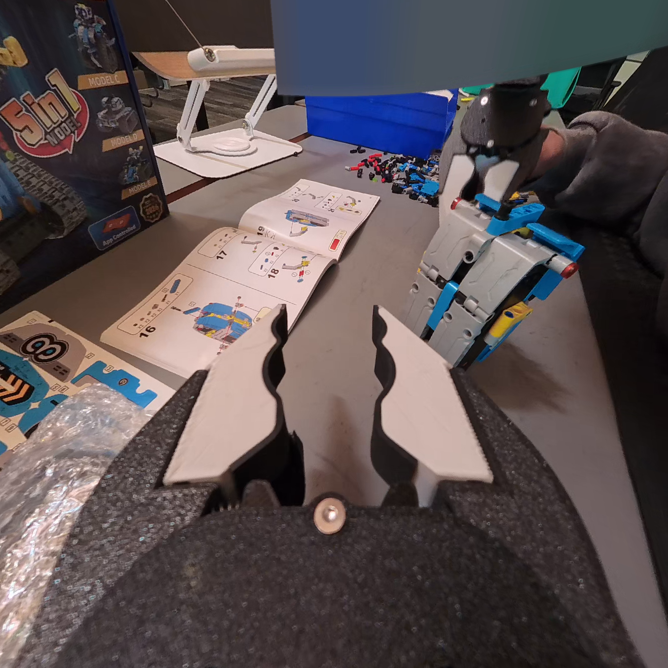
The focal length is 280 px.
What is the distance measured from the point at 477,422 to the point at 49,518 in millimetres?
156

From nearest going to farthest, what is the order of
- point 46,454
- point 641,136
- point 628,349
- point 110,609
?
point 110,609 < point 46,454 < point 628,349 < point 641,136

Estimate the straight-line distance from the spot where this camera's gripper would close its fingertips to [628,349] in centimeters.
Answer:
26.6

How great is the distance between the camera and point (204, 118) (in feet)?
6.70

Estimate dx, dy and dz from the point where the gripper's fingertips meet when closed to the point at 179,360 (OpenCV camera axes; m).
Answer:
(-0.115, 0.034, 0.055)

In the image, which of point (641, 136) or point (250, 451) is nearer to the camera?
point (250, 451)

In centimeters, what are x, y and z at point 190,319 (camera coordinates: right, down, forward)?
(-11.8, -1.2, 23.2)

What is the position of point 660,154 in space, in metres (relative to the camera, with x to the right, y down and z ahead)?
(0.362, -0.199, 0.311)

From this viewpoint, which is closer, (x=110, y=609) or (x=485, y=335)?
(x=110, y=609)

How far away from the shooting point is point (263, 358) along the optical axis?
0.316ft

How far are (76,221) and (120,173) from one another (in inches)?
2.39

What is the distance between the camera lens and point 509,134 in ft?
0.89

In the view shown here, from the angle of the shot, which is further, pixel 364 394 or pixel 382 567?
pixel 364 394

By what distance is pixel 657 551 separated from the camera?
0.497ft

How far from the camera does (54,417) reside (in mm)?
149

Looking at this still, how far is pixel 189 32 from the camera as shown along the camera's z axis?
1.004 feet

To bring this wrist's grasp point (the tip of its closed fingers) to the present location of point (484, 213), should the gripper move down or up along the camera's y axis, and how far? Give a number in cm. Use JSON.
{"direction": "up", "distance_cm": 5.7}

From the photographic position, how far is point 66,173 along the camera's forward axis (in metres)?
0.23

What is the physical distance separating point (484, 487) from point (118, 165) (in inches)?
14.28

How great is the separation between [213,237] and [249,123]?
38.0 cm

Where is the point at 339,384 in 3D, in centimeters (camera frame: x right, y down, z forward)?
(0.4, 3.8, 20.9)

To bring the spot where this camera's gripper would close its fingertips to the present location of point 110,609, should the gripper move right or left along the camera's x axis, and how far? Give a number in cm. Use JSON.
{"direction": "left", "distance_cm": 3.3}

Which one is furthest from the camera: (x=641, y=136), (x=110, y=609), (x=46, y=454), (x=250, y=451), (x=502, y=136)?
(x=641, y=136)

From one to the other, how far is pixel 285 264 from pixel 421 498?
23.9 centimetres

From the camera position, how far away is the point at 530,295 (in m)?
0.17

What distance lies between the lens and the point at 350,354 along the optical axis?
22.8cm

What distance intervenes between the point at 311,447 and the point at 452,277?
13.8cm
